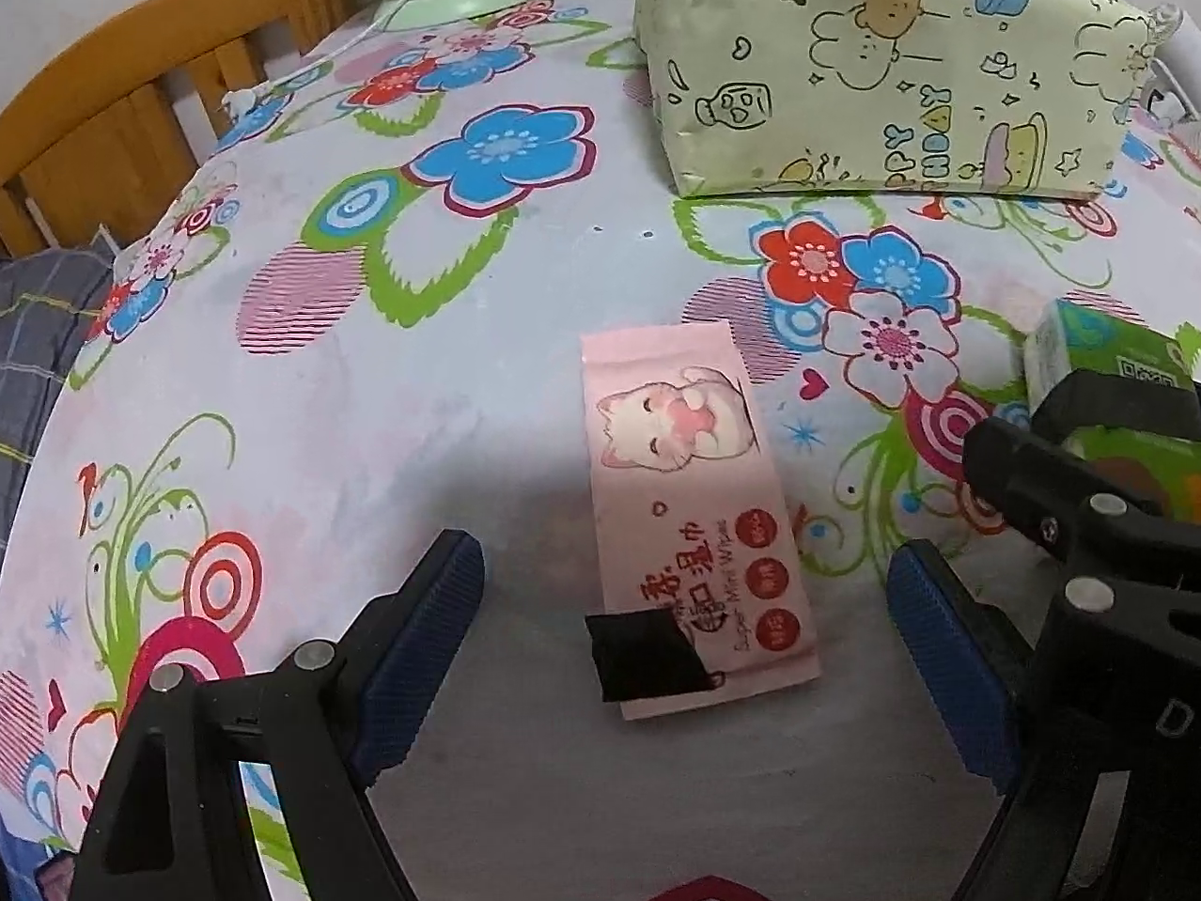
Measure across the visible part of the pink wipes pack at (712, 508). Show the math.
Real size ≈ 3.9 cm
Opposite edges: (597, 530), (782, 496)
Size in the image = √((782 - 597)² + (530 - 496)²) = 188 px
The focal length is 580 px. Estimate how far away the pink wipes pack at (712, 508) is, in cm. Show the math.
Distance = focal length × real size / size in the image = 580 × 3.9 / 188 = 12.0 cm
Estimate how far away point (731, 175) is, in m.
0.187
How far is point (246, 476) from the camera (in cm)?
12.8
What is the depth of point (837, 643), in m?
0.108
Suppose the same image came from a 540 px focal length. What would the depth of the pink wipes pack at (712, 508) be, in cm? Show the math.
Distance = focal length × real size / size in the image = 540 × 3.9 / 188 = 11.2 cm
